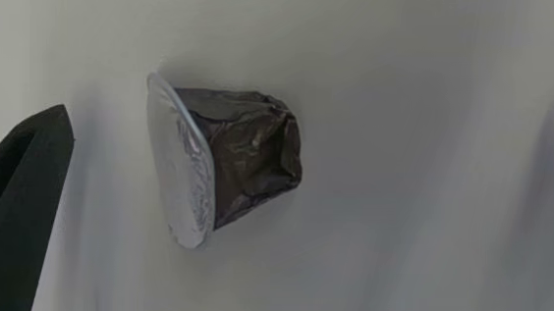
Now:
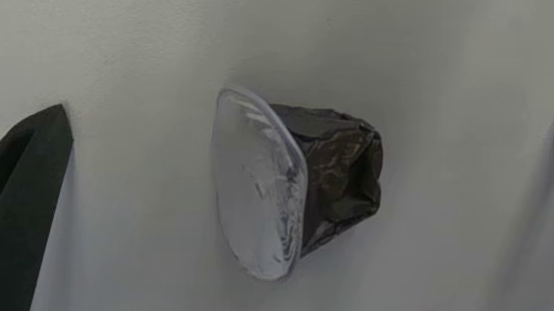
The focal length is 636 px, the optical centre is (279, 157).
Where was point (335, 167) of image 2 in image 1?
[246, 146]
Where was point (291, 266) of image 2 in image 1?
[205, 235]
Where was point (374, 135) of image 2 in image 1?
[287, 116]
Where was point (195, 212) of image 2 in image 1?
[142, 189]
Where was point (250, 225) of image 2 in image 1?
[175, 200]
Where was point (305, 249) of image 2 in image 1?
[222, 220]
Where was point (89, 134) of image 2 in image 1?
hidden
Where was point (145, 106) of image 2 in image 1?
[87, 95]
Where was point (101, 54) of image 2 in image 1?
[44, 50]
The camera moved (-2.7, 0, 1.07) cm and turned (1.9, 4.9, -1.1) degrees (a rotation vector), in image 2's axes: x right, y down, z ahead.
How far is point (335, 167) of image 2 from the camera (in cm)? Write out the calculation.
Match in image 1: (246, 146)
Lens distortion: small
With the camera's turn undone = (246, 146) rotated by (-1.9, -4.9, 1.1) degrees = (191, 166)
Shift in x = 191 − 335 = -144 px
Pixels from centre = 191 − 279 = -88 px
Depth = (focal length × move right − pixels from centre × move ahead) ÷ shift = (636 × (-2.7) − (-88) × 1.07) ÷ (-144) = (-1717.2 − (-94.16)) ÷ (-144) = -1623.04 ÷ (-144) = 11.3 cm
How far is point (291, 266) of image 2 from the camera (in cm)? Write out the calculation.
Match in image 1: (205, 235)
Lens distortion: small
With the camera's turn undone = (205, 235) rotated by (-1.9, -4.9, 1.1) degrees = (147, 256)
Shift in x = 147 − 291 = -144 px
Pixels from centre = 147 − 279 = -132 px
Depth = (focal length × move right − pixels from centre × move ahead) ÷ shift = (636 × (-2.7) − (-132) × 1.07) ÷ (-144) = (-1717.2 − (-141.24)) ÷ (-144) = -1575.96 ÷ (-144) = 10.9 cm
